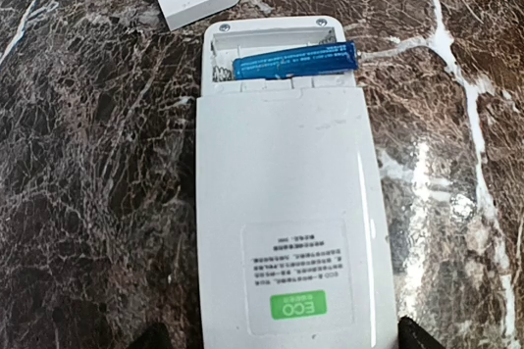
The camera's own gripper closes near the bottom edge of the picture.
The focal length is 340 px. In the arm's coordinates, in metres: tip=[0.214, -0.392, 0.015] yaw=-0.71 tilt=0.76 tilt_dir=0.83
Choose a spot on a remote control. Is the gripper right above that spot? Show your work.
Remote control: at (288, 249)
Spot straight below the gripper: (283, 340)
Error right in the picture ≈ 0.002 m
Error up in the picture ≈ 0.027 m
Picture right, in the arm's axes = (cos(yaw), sin(yaw)) = (cos(-0.71), sin(-0.71)) = (0.758, -0.652)
Picture up, in the arm's axes = (-sin(yaw), cos(yaw)) = (0.652, 0.758)
Move = error right × picture right + error up × picture up = 0.002 × (0.758, -0.652) + 0.027 × (0.652, 0.758) = (0.019, 0.019) m
New position = tip + move = (0.214, -0.392) + (0.019, 0.019) = (0.233, -0.373) m
Length of the move = √(0.019² + 0.019²) = 0.027 m
Lined up (within 0.02 m)? 0.027 ≥ 0.02, so no
